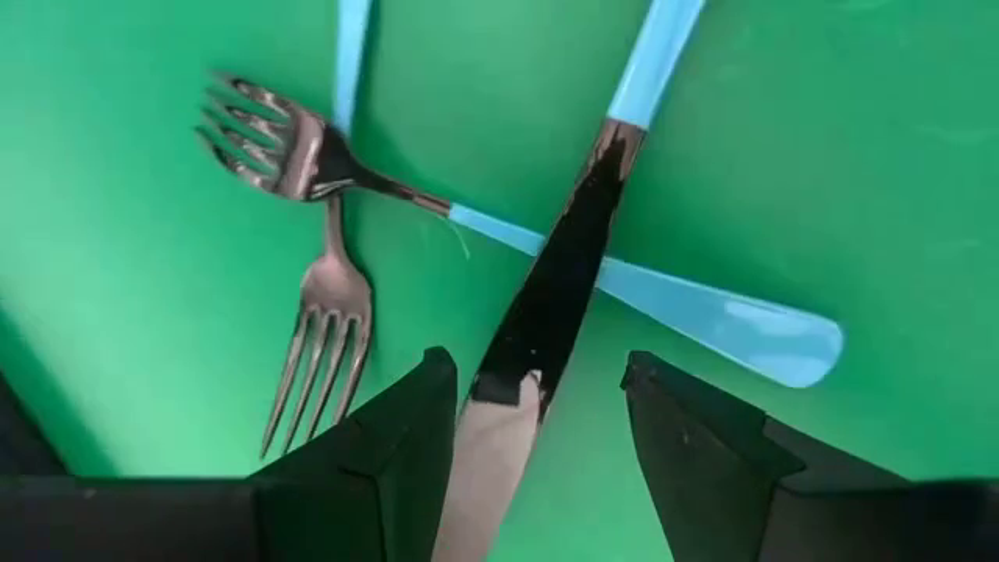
Operator: Sideways and up-down adjustment to point the claw at the dark-bladed knife at 565,273?
Robot: 0.4 centimeters to the right, 2.0 centimeters up
Operator: How much approach distance remains between the fingertips and the dark-bladed knife at 565,273?
Robot: 0.9 centimeters
